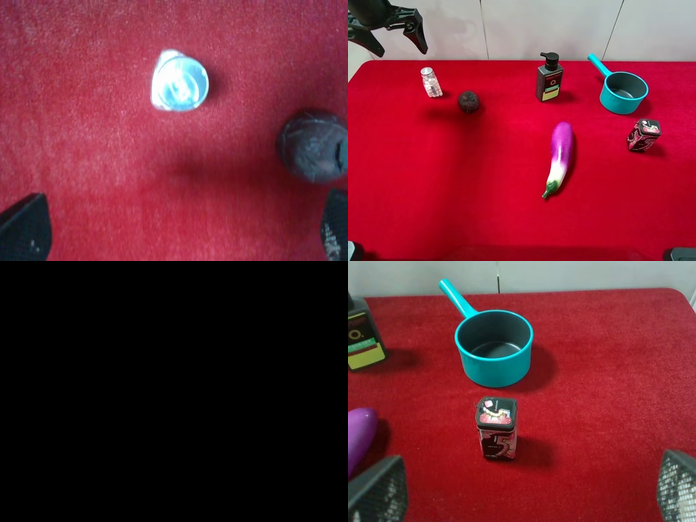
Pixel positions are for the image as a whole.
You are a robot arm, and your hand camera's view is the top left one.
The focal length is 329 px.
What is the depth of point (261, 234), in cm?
30.9
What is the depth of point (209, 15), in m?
0.27
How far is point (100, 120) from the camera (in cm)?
27.4
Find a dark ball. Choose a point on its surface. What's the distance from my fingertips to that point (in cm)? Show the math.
Where the fingertips would meet: at (185, 212), depth: about 12.4 cm
Dark ball: at (313, 146), depth: about 24.4 cm
Forward = object depth - fingertip depth = 24.4 - 12.4 = 12.0 cm
Right of the fingertips: about 9.7 cm
Down from the fingertips: about -2.0 cm
Straight-line distance = sqrt(forward^2 + right^2 + down^2) = sqrt(12.0^2 + 9.7^2 + (-2.0)^2) = 15.6 cm
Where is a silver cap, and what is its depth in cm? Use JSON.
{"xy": [180, 87], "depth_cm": 19.0}
